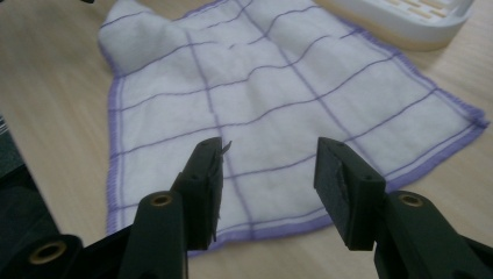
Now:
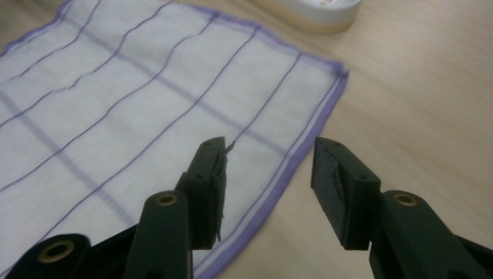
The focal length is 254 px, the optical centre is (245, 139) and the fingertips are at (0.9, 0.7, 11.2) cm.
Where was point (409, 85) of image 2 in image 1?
out of view
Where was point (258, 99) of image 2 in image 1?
[376, 116]
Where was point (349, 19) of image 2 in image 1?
[450, 35]
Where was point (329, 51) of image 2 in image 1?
[429, 67]
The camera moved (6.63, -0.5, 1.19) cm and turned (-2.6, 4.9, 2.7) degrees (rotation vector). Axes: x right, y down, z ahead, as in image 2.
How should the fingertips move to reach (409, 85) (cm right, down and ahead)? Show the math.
Same point in image 1: out of view, so can't triangulate
Depth by eye ≈ 19.5 cm
Right of the camera = (x − centre x) × depth ÷ focal length = (409 − 245) × 19.5 ÷ 254 = 12.6 cm
Down from the camera = (y − centre y) × depth ÷ focal length = (85 − 139) × 19.5 ÷ 254 = -4.1 cm
From the fingertips = (right, down, depth) − fingertips = (12.6, -4.1, 19.5) − (0.9, 0.7, 11.2) = (11.7, -4.8, 8.3) cm
Between the fingers? no
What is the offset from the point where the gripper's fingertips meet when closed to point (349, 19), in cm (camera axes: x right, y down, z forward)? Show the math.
Same point in image 1: (450, 35)
Lens distortion: small
With the camera's turn undone = (450, 35) rotated by (2.6, -4.9, -2.7) degrees = (415, 19)
Parallax in x = 415 − 349 = 66 px
Pixels from centre = 415 − 245 = 170 px
Depth = (focal length × move right − pixels from centre × move ahead) ÷ parallax = (254 × 6.63 − 170 × 1.19) ÷ 66 = (1684.02 − 202.3) ÷ 66 = 1481.72 ÷ 66 = 22.5 cm
Right of the camera = (x − centre x) × depth ÷ focal length = (349 − 245) × 22.5 ÷ 254 = 9.2 cm
Down from the camera = (y − centre y) × depth ÷ focal length = (19 − 139) × 22.5 ÷ 254 = -10.6 cm
From the fingertips = (right, down, depth) − fingertips = (9.2, -10.6, 22.5) − (0.9, 0.7, 11.2) = (8.3, -11.3, 11.3) cm
Between the fingers? no
